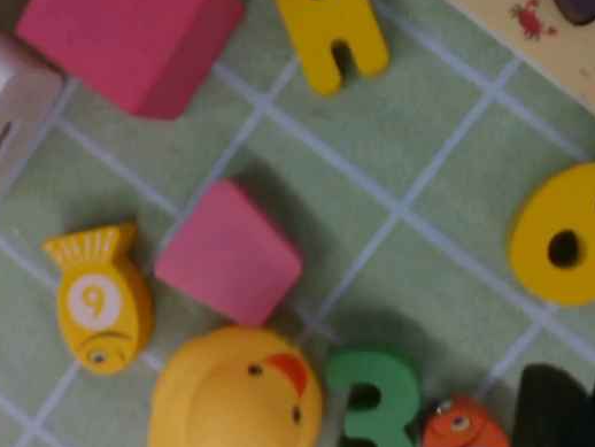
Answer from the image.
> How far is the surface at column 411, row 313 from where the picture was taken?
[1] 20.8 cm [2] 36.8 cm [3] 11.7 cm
[1]
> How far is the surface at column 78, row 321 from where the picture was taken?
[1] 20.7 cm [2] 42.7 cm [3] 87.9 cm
[1]
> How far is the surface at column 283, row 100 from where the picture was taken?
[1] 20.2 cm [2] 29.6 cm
[1]
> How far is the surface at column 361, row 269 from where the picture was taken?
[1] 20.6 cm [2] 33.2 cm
[1]
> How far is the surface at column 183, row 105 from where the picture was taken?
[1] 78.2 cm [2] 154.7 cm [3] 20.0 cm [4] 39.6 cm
[3]
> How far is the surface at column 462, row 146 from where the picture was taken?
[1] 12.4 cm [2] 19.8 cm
[2]
